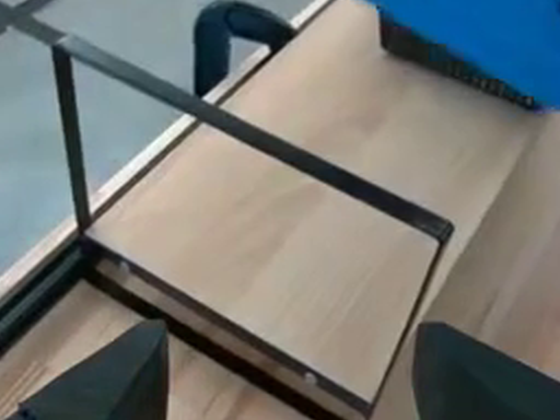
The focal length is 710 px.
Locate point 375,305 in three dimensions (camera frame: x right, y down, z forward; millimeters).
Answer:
(53, 54, 402)

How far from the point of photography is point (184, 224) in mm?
434

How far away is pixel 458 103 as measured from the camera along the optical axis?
20.46 inches

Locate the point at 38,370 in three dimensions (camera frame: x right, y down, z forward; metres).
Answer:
(-0.144, 0.096, 0.411)

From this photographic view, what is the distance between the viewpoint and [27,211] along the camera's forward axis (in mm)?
1560

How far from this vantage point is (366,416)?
1.227ft

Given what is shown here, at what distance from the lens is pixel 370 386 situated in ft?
1.209

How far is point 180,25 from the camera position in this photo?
2.096 m

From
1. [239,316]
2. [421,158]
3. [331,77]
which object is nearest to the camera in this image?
[239,316]

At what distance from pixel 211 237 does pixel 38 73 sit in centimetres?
165.1

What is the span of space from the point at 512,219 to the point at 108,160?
1265mm

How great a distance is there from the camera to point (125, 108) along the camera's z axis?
5.808 feet

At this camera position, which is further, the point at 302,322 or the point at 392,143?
the point at 392,143

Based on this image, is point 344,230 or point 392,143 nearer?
point 344,230

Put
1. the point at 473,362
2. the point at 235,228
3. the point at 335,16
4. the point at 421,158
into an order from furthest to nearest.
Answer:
1. the point at 335,16
2. the point at 421,158
3. the point at 235,228
4. the point at 473,362

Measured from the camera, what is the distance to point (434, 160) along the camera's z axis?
47.9 cm

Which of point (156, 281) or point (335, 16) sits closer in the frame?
point (156, 281)

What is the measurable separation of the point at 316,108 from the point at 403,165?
0.079 m

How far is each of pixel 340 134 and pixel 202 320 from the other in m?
0.160

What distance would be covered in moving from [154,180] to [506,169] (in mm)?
232

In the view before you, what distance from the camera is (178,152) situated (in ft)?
1.568

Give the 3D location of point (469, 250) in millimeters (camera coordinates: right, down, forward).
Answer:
(130, 28, 495)

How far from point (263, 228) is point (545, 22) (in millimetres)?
197
